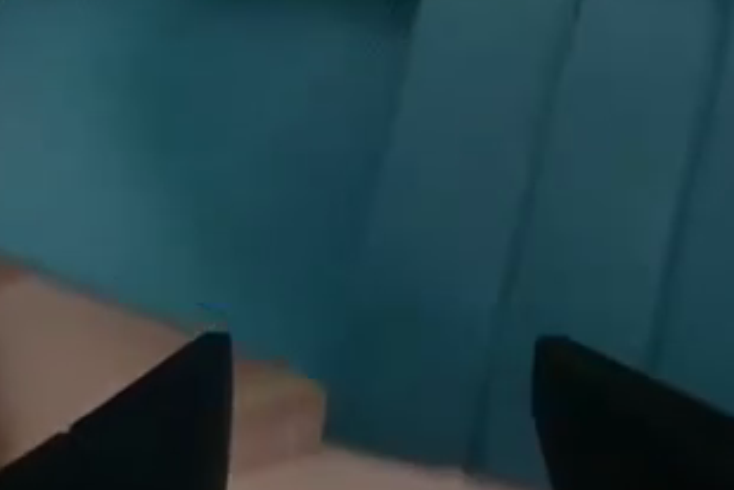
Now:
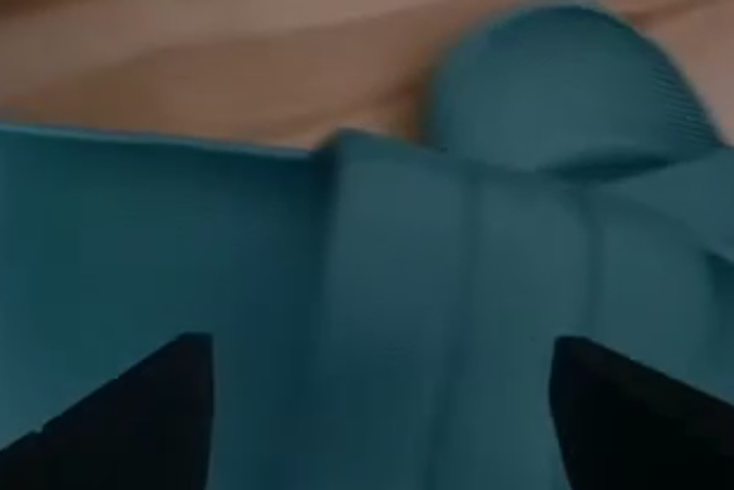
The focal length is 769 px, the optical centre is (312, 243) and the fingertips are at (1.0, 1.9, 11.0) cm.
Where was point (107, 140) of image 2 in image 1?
out of view
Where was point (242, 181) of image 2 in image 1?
[365, 12]
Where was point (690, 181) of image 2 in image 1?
out of view
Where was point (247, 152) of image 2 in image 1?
out of view
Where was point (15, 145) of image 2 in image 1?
out of view
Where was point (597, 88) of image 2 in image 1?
out of view
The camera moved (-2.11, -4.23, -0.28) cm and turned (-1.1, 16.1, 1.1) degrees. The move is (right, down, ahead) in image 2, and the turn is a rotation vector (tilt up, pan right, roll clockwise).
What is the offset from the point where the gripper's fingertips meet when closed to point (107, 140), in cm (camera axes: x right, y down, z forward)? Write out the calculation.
Same point in image 1: out of view, so can't triangulate
Estimated depth ≈ 17.8 cm
Right of the camera = (x - centre x) * depth / focal length = (107 - 312) * 17.8 / 769 = -4.7 cm
Down from the camera = (y - centre y) * depth / focal length = (140 - 243) * 17.8 / 769 = -2.4 cm
Offset = (right, down, depth) - fingertips = (-4.7, -2.4, 17.8) - (1.0, 1.9, 11.0) = (-5.7, -4.3, 6.8) cm
If I closed now, would that point be between the fingertips? no
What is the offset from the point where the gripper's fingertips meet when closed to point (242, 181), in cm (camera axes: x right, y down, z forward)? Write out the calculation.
Same point in image 1: (365, 12)
Lens distortion: small
Corrected for the turn = (365, 12) rotated by (1.1, -16.1, -1.1) degrees = (141, -8)
Parallax in y = -8 - 181 = -189 px
Pixels from centre = -8 - 243 = -251 px
Depth = (focal length * move down - pixels from centre * move ahead) / parallax = (769 * (-4.23) - (-251) * (-0.28)) / (-189) = (-3252.87 - 70.28) / (-189) = -3323.15 / (-189) = 17.6 cm
Right of the camera = (x - centre x) * depth / focal length = (242 - 312) * 17.6 / 769 = -1.6 cm
Down from the camera = (y - centre y) * depth / focal length = (181 - 243) * 17.6 / 769 = -1.4 cm
Offset = (right, down, depth) - fingertips = (-1.6, -1.4, 17.6) - (1.0, 1.9, 11.0) = (-2.6, -3.3, 6.6) cm
If I closed now, would that point be between the fingertips? no
